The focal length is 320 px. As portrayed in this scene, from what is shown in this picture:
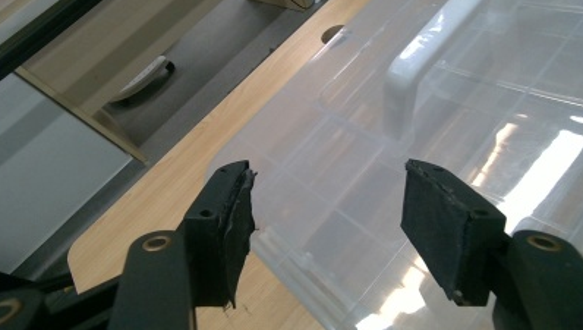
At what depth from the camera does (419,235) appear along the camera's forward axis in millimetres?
93

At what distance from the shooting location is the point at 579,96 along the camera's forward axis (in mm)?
331

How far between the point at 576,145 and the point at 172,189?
1.589 feet

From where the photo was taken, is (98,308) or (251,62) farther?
(251,62)

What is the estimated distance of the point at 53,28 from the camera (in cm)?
85.5

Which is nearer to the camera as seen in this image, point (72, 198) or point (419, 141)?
point (419, 141)

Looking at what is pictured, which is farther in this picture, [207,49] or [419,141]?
[207,49]

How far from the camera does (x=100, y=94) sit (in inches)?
51.05

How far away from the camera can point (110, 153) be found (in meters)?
1.400

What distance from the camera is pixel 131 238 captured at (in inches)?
17.44

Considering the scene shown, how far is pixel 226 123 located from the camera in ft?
1.668

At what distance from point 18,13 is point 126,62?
0.354m

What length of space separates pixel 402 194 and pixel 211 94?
142.2cm

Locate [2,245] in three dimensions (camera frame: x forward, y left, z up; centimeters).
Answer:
(129.8, 117.8, -32.8)

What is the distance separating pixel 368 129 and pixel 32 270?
159.6 centimetres

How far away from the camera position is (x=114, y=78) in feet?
4.275

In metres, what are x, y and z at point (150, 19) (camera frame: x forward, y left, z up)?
(1.290, 0.574, 0.590)
